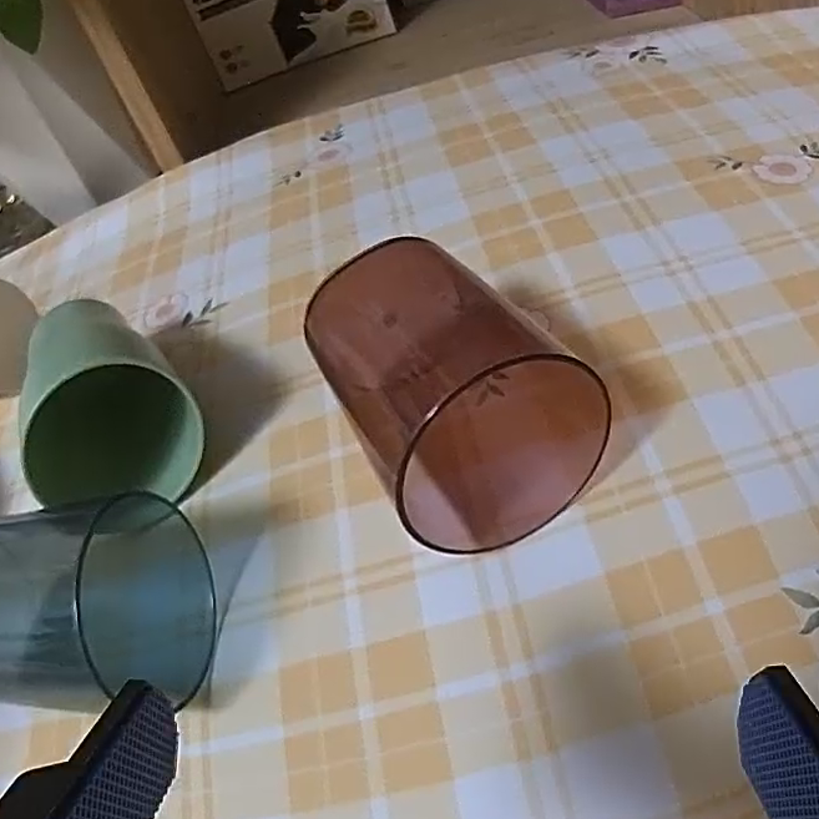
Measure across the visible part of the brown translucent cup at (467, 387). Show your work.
Real size ≈ 10.6 cm
Edge pixels: (388, 241), (542, 526)
Size in pixels = √((542 - 388)² + (526 - 241)²) = 324 px
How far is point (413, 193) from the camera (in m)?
0.385
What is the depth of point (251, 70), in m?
0.622
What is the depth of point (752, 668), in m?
0.196
